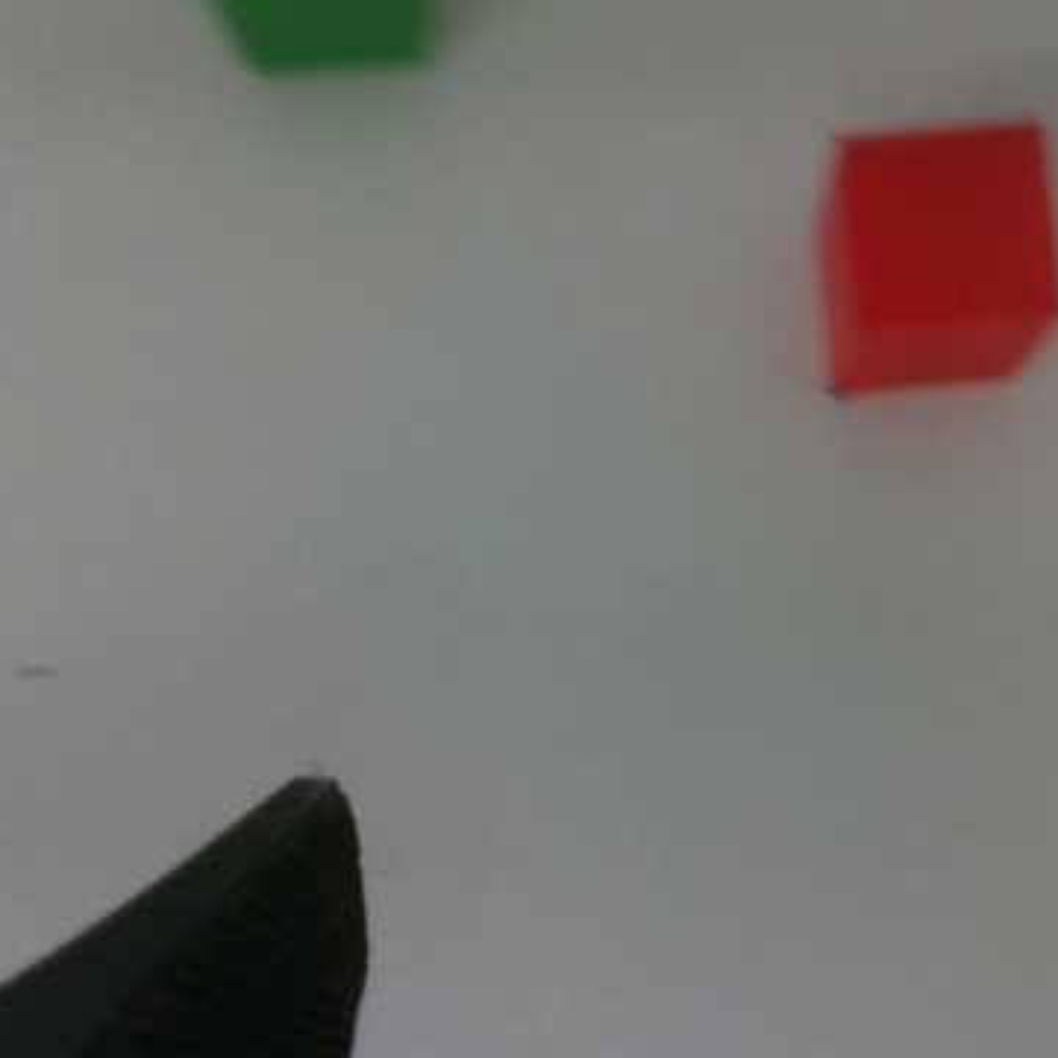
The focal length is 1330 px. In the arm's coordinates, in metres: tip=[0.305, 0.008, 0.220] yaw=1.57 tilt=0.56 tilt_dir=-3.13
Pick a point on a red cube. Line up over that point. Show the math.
Red cube: pixel (936, 257)
Spot straight below the gripper: (729, 828)
Error right in the picture ≈ 0.046 m
Error up in the picture ≈ 0.130 m
Picture right, in the arm's axes = (cos(yaw), sin(yaw)) = (cos(1.57), sin(1.57)) = (0.001, 1.000)
Picture up, in the arm's axes = (-sin(yaw), cos(yaw)) = (-1.000, 0.001)
Move = error right × picture right + error up × picture up = 0.046 × (0.001, 1.000) + 0.130 × (-1.000, 0.001) = (-0.130, 0.046) m
Target = tip + move = (0.305, 0.008) + (-0.130, 0.046) = (0.175, 0.054) m
Distance to move = √((-0.130)² + 0.046²) = 0.138 m
Lined up before moving (within 0.02 m)? 0.138 ≥ 0.02, so no
